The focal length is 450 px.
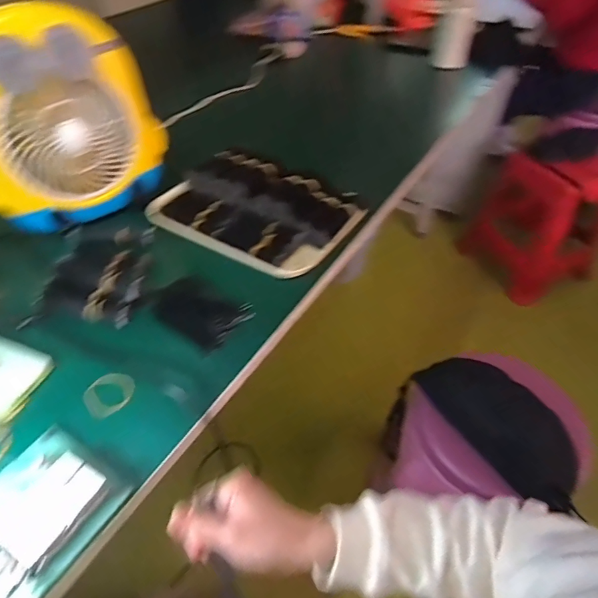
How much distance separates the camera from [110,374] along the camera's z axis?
51.8cm

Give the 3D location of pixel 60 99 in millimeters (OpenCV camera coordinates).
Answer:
(-325, -271, 609)

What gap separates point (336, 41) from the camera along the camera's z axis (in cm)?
135.6

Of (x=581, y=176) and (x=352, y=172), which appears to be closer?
(x=581, y=176)

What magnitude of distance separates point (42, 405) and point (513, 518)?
1.593ft

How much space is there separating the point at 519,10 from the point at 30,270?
156.2cm

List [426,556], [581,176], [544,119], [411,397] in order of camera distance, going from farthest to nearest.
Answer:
1. [544,119]
2. [581,176]
3. [411,397]
4. [426,556]

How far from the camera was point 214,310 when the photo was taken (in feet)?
1.937

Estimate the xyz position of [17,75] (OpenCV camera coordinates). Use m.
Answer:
(-0.358, -0.283, 0.568)

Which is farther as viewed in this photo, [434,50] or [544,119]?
[544,119]

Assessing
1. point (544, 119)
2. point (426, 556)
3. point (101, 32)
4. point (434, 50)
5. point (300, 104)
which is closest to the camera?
point (426, 556)

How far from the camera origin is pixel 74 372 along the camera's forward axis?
52.3 centimetres

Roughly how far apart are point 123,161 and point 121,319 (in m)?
0.278

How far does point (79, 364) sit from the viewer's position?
53.0 cm

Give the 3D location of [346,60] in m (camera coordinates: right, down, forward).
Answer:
(0.145, -0.734, 1.375)

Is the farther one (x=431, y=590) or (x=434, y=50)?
(x=434, y=50)

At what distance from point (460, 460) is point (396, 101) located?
1080 millimetres

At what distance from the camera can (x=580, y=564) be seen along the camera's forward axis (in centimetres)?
28.4

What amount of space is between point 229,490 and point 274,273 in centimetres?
32.7

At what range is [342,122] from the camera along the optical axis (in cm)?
151.2

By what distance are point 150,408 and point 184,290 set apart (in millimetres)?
177

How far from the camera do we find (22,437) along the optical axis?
0.467 meters

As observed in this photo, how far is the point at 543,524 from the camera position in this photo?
1.205 ft
